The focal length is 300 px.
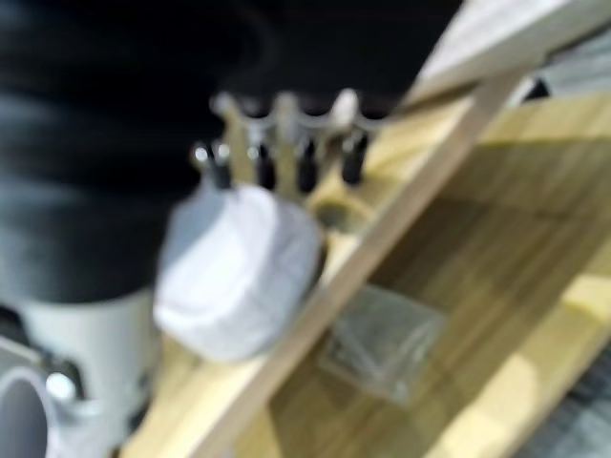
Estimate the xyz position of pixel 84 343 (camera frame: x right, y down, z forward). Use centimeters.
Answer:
(-5.5, 2.7, 8.0)

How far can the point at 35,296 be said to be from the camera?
0.222ft

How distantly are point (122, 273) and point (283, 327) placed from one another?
10.2cm

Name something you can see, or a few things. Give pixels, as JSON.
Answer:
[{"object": "wooden shoe rack", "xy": [401, 143]}, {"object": "pale slipper", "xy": [234, 272]}]

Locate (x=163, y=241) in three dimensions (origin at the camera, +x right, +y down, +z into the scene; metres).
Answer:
(-0.031, 0.000, 0.075)

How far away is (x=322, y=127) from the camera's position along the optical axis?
0.393 ft

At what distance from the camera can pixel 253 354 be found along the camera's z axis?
0.538 ft

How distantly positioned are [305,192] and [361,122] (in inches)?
2.35

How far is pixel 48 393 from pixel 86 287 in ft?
0.15

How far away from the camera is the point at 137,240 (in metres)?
0.07

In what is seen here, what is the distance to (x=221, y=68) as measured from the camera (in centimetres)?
5.7

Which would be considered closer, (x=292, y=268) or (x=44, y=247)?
(x=44, y=247)

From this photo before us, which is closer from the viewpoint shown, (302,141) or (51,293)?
(51,293)

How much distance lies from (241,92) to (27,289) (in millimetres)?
65

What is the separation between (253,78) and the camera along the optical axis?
0.07 metres

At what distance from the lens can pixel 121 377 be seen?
0.09 metres

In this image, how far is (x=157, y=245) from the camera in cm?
7.3

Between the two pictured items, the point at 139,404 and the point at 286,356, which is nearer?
the point at 139,404
